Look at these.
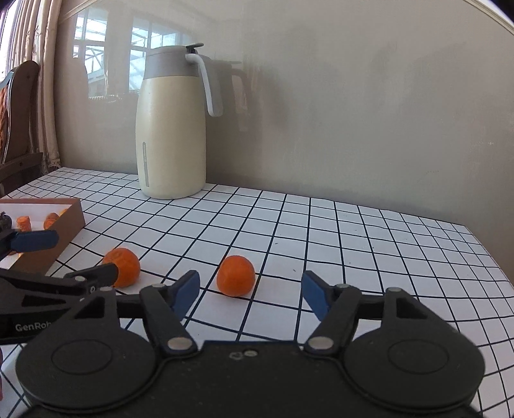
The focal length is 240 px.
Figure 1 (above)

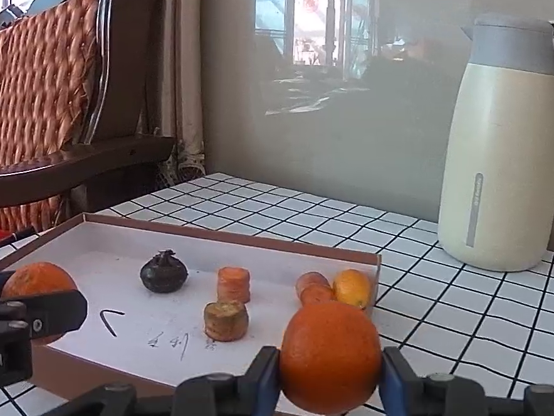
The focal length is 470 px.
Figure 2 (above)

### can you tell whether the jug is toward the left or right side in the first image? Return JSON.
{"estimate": "left"}

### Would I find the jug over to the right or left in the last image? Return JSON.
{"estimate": "right"}

